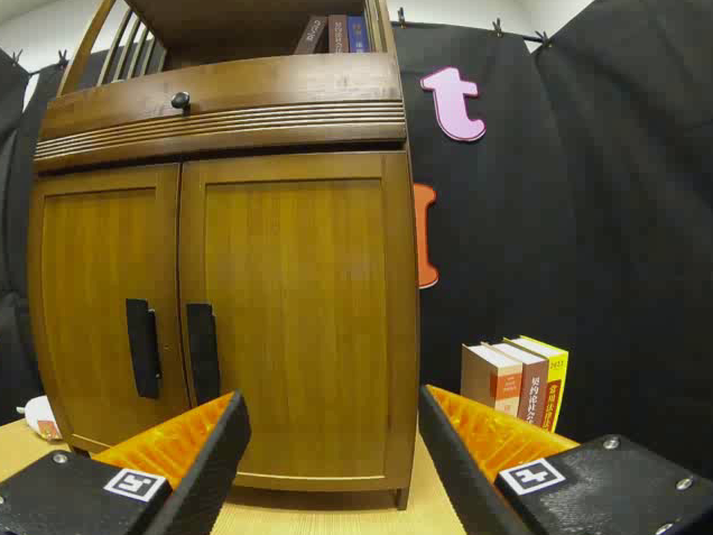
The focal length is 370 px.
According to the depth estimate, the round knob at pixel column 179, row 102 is 390 millimetres from the camera.
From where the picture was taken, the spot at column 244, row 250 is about 420 millimetres away.
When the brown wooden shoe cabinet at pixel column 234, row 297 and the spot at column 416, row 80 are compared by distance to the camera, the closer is the brown wooden shoe cabinet at pixel column 234, row 297.
